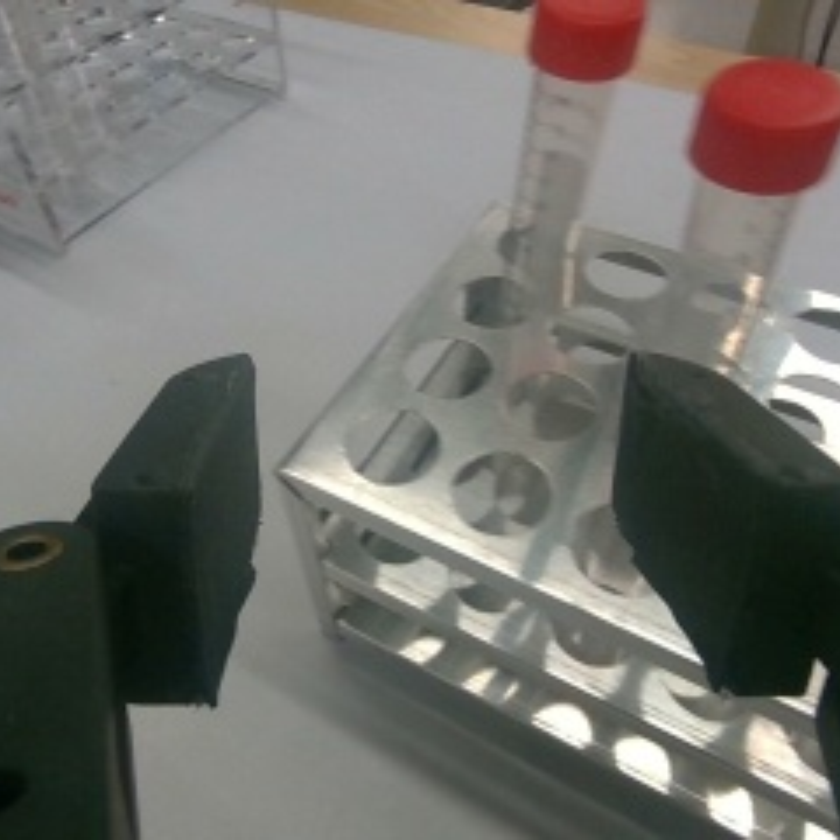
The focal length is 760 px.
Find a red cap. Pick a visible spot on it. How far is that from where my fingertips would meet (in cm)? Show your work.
Where the fingertips would meet: at (444, 464), depth ≈ 11.2 cm
Red cap: at (775, 113), depth ≈ 10.8 cm
Ahead = object depth - fingertip depth = 10.8 - 11.2 = -0.4 cm
Right of the fingertips ≈ 4.7 cm
Down from the fingertips ≈ -5.0 cm
Straight-line distance = sqrt(ahead^2 + right^2 + down^2) = sqrt((-0.4)^2 + 4.7^2 + (-5.0)^2) = 6.9 cm
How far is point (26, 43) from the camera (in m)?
0.292
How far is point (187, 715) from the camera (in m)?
0.191
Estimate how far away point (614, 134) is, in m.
0.356
